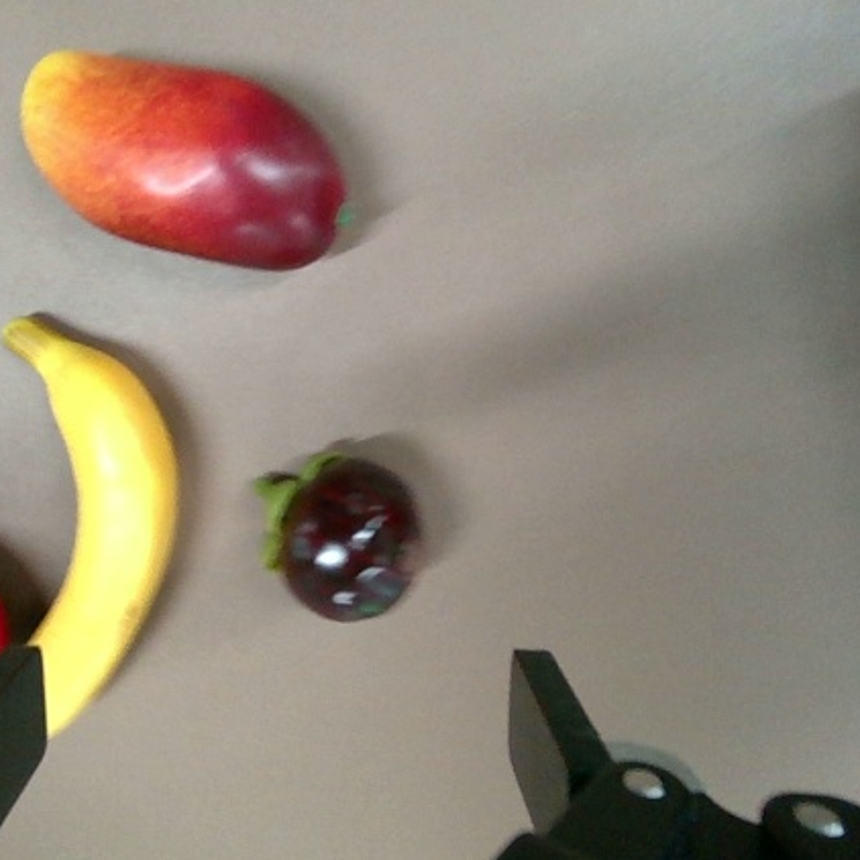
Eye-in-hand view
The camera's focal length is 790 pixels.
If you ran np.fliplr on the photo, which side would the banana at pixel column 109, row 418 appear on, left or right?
Right.
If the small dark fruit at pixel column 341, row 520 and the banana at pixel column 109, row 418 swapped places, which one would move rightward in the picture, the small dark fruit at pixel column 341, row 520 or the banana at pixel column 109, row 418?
The banana.
